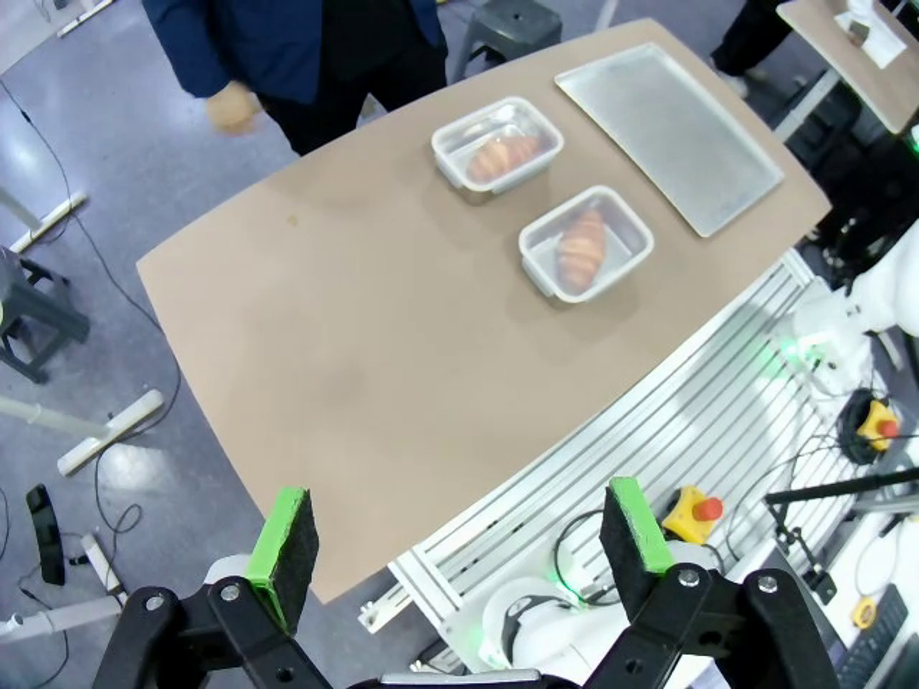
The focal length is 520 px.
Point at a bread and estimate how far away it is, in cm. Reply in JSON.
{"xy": [582, 244], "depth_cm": 73.8}
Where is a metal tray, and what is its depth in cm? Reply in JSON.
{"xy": [710, 168], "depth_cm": 86.0}
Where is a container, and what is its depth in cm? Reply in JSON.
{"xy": [629, 240], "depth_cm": 77.1}
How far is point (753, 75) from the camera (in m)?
2.21
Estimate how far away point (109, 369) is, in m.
1.52
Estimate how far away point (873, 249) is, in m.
1.69
